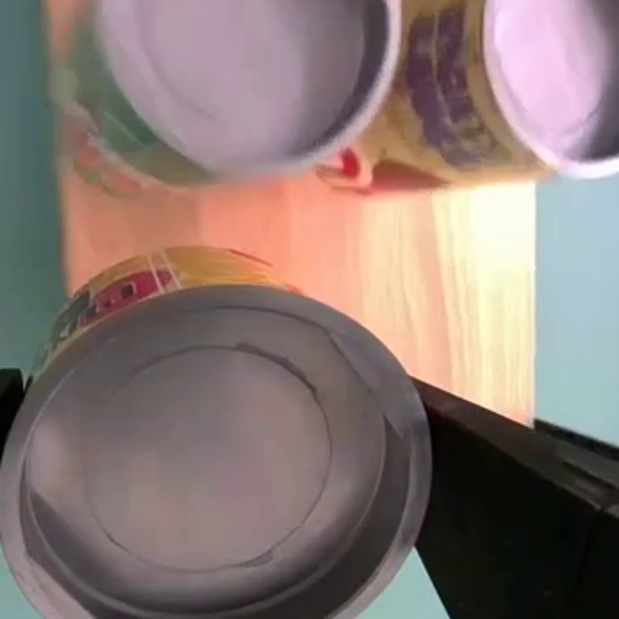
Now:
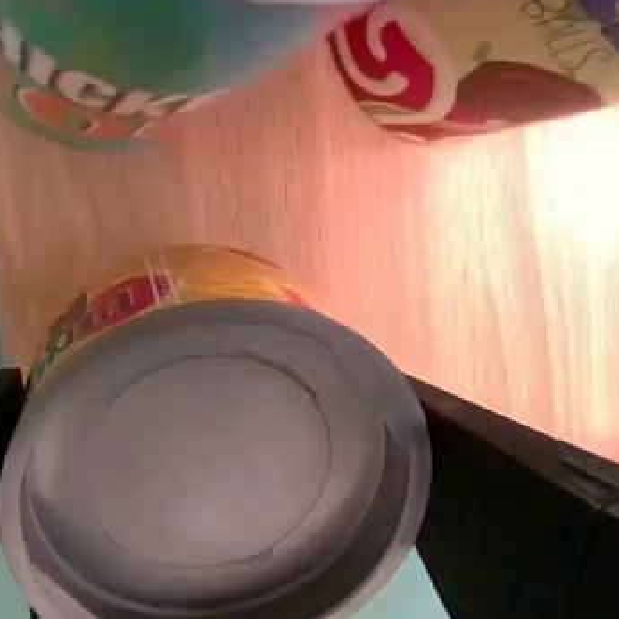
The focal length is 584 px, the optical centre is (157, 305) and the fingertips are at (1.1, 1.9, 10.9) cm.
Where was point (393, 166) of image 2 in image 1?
[338, 213]
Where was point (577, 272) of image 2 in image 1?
[469, 291]
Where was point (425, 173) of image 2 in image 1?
[360, 219]
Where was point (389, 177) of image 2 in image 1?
[335, 220]
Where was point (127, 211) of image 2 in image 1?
[157, 242]
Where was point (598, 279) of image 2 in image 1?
[485, 297]
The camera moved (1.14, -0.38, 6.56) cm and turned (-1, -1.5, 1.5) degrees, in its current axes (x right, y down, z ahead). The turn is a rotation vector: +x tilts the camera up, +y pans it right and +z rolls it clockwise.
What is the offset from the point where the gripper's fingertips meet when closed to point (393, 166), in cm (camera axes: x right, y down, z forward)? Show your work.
Same point in image 1: (338, 213)
Lens distortion: small
Corrected for the turn = (338, 213) rotated by (1, 1.5, -1.5) degrees = (353, 197)
Shift in x = 353 - 393 = -40 px
Pixels from centre = 353 - 157 = 196 px
Depth = (focal length · move right - pixels from centre · move ahead) / shift = (584 · 1.14 - 196 · 6.56) / (-40) = (665.76 - 1285.76) / (-40) = -620 / (-40) = 15.5 cm
Right of the camera = (x - centre x) · depth / focal length = (393 - 157) · 15.5 / 584 = 6.3 cm
Down from the camera = (y - centre y) · depth / focal length = (166 - 305) · 15.5 / 584 = -3.7 cm
Offset = (right, down, depth) - fingertips = (6.3, -3.7, 15.5) - (1.1, 1.9, 10.9) = (5.2, -5.6, 4.6) cm
Between the fingers? no
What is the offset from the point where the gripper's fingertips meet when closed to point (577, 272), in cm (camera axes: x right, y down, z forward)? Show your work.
Same point in image 1: (469, 291)
Lens distortion: small
Corrected for the turn = (469, 291) rotated by (1, 1.5, -1.5) degrees = (489, 272)
Shift in x = 489 - 577 = -88 px
Pixels from centre = 489 - 157 = 332 px
Depth = (focal length · move right - pixels from centre · move ahead) / shift = (584 · 1.14 - 332 · 6.56) / (-88) = (665.76 - 2177.92) / (-88) = -1512.16 / (-88) = 17.2 cm
Right of the camera = (x - centre x) · depth / focal length = (577 - 157) · 17.2 / 584 = 12.4 cm
Down from the camera = (y - centre y) · depth / focal length = (272 - 305) · 17.2 / 584 = -1.0 cm
Offset = (right, down, depth) - fingertips = (12.4, -1.0, 17.2) - (1.1, 1.9, 10.9) = (11.3, -2.9, 6.3) cm
Between the fingers? no
